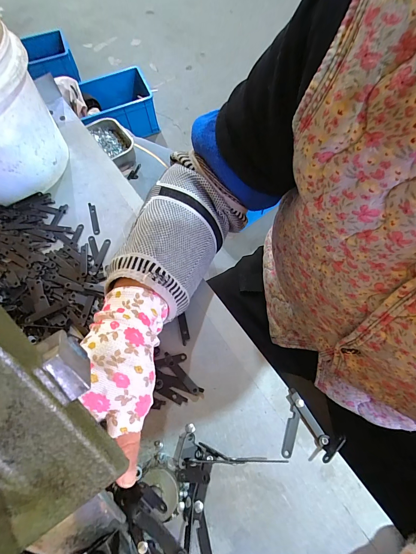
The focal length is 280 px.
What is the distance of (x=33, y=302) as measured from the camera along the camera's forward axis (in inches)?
13.07

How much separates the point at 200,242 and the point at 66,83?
1754mm

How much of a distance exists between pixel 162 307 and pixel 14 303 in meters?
0.206

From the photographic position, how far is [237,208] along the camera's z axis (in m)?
0.318

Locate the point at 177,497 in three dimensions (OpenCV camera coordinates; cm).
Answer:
(-2.7, 19.2, 24.7)

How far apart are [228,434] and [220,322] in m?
0.110

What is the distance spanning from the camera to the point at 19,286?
342 mm

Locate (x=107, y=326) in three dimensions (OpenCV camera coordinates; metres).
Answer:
(-0.078, 0.038, 0.219)

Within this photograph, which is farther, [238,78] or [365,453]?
[238,78]

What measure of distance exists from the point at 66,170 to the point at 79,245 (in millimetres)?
147

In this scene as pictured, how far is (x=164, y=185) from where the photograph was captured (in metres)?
0.301

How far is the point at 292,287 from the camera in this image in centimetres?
32.8

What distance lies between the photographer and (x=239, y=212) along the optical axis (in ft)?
1.059

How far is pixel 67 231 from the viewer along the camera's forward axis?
1.255 feet

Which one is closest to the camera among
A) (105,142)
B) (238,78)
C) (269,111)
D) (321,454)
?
(269,111)

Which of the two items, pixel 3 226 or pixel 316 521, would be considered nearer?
pixel 316 521

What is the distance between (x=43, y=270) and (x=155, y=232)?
18.2 cm

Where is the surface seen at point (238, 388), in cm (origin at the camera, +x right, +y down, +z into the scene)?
(3.1, 11.4, 28.8)

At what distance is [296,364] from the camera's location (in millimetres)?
479

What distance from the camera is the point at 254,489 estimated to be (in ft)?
0.830

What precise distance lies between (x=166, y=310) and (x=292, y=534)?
21.7 centimetres

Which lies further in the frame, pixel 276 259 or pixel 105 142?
pixel 105 142

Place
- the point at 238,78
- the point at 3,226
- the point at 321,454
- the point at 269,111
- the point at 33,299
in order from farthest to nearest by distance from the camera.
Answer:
the point at 238,78 > the point at 3,226 > the point at 33,299 > the point at 321,454 > the point at 269,111
